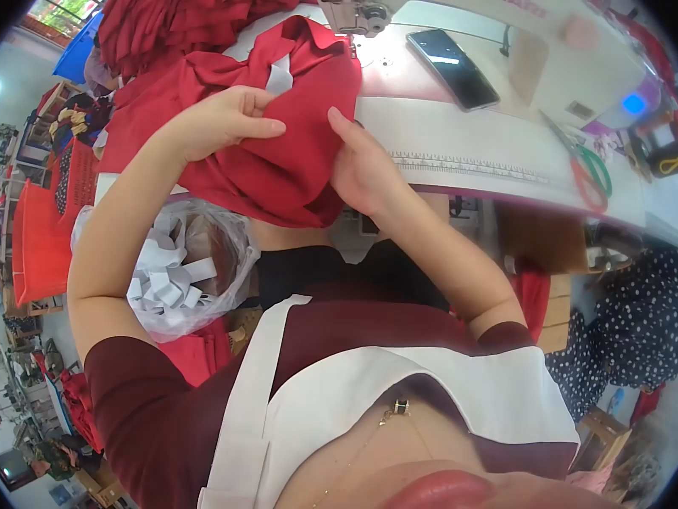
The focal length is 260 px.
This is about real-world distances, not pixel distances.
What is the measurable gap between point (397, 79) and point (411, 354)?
351 mm

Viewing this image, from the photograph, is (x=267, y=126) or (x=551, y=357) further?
(x=551, y=357)

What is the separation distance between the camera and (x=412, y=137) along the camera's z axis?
11.94 inches

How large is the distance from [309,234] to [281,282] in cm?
12.8

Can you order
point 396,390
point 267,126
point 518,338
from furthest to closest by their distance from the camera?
1. point 518,338
2. point 267,126
3. point 396,390

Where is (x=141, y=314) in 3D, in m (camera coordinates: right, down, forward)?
(-0.383, 0.113, 0.388)

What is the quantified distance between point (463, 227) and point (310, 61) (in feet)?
3.051

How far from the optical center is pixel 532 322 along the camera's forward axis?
51.4 centimetres

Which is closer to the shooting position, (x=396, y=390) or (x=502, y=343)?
(x=396, y=390)

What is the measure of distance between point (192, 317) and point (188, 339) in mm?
56

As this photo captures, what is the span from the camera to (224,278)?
518 mm

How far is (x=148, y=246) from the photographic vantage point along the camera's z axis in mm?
411

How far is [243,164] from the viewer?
0.277 meters

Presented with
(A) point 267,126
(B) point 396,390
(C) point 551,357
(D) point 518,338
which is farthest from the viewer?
(C) point 551,357

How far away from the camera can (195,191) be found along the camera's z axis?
13.06 inches

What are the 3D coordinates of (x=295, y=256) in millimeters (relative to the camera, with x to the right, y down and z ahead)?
(-96, 5, 566)

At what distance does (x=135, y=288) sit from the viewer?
0.397m

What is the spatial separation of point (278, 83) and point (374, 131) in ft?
0.457

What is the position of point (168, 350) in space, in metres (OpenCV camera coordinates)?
(-0.344, 0.191, 0.418)

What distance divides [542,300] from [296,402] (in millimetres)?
660

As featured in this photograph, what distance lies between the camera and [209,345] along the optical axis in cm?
42.5

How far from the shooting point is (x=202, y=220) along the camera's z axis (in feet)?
1.581
